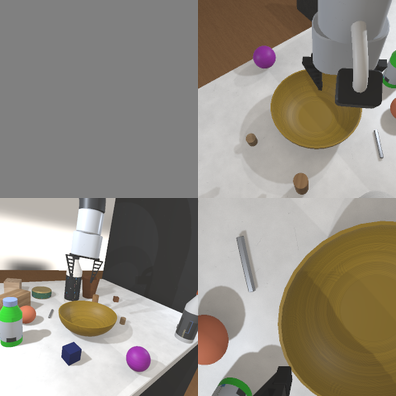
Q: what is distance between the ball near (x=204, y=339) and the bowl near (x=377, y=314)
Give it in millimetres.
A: Around 186 millimetres, point to point.
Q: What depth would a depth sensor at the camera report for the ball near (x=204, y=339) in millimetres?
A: 245 millimetres or so.
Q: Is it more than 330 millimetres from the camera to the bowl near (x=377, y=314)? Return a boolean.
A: False
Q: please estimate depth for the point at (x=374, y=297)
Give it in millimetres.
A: Looks like 256 millimetres.
